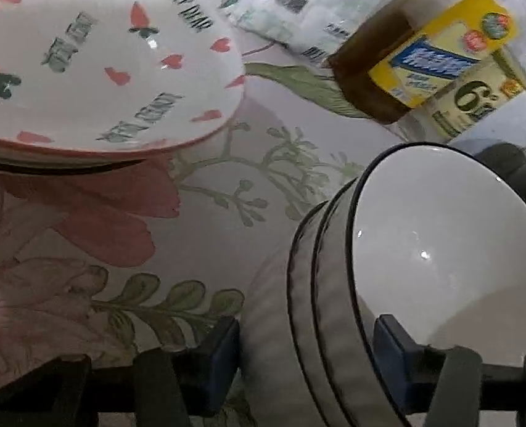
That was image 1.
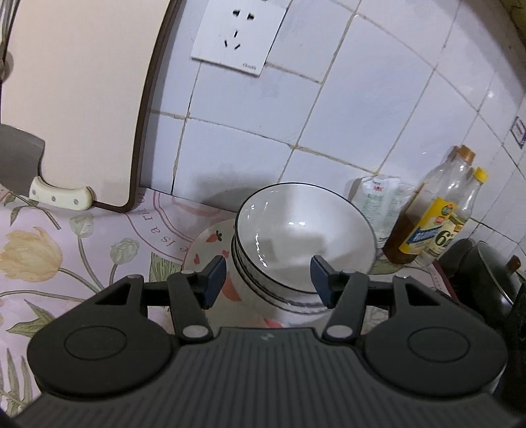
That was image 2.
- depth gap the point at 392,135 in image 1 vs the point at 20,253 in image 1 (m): 0.288
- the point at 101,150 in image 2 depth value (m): 0.246
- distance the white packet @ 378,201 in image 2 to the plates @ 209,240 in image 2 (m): 0.260
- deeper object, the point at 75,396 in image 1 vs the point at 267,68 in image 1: point at 267,68 in image 1
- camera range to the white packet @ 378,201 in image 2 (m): 0.356
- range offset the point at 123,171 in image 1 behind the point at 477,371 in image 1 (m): 0.113
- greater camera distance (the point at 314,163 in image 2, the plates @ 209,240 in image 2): point at 314,163 in image 2
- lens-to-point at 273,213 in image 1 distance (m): 0.254
